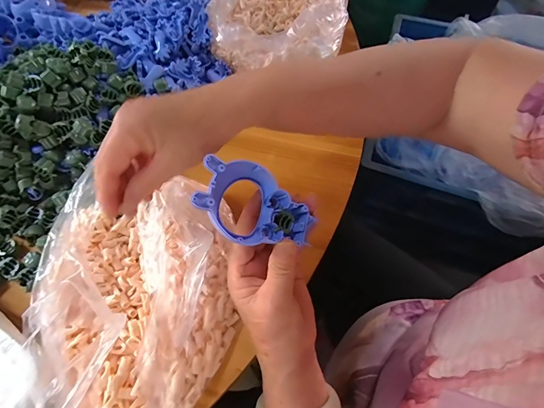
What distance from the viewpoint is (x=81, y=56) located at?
35.0 centimetres

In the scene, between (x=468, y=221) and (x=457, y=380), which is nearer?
(x=457, y=380)

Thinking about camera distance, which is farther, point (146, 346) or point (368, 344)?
point (368, 344)

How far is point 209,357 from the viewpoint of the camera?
0.26 m

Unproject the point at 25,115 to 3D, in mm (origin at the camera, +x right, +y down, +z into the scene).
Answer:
(-250, -90, 311)

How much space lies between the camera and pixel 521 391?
20.1cm

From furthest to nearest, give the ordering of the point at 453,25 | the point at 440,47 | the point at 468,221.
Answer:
the point at 453,25 > the point at 468,221 > the point at 440,47

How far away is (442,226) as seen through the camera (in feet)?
3.04

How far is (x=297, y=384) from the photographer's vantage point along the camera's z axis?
249 millimetres

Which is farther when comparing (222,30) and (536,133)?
(222,30)

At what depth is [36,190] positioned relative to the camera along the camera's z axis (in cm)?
31.9

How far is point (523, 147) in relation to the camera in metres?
0.24

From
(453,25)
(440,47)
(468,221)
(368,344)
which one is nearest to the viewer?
(440,47)

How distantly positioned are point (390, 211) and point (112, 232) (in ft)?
2.67

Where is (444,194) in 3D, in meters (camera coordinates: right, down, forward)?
(0.407, -0.022, 0.794)

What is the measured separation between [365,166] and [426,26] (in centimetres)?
61.4

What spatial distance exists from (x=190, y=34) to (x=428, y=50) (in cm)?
27.8

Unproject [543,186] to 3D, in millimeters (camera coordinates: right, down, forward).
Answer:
(202, -13, 255)

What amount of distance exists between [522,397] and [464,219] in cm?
74.1

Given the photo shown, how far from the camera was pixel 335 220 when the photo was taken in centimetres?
33.9

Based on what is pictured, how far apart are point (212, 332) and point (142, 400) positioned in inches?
2.74

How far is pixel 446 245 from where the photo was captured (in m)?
1.01

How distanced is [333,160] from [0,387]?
361 mm
